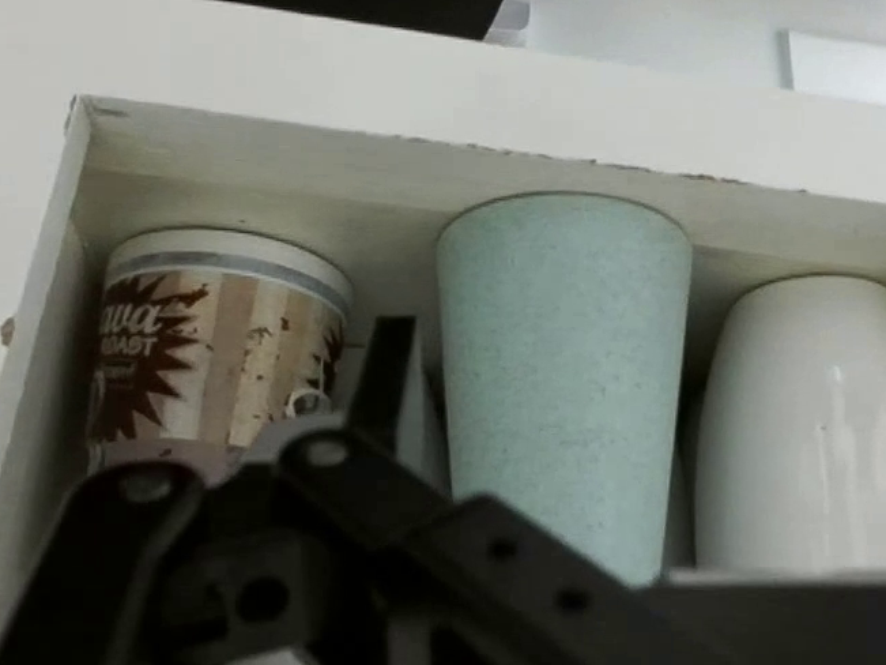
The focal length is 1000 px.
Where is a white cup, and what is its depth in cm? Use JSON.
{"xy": [837, 434], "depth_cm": 32.2}
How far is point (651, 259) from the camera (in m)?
0.32
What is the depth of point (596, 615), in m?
0.08
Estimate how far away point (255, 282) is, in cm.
33.7
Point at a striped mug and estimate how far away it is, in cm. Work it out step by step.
Pixel: (225, 339)
Edges: (97, 346), (339, 363)
Apparent size = sqrt((339 - 97)^2 + (363 - 346)^2) = 243 px
True size ≈ 8.2 cm
Depth = focal length * true size / apparent size = 1000 * 8.2 / 243 = 33.7 cm
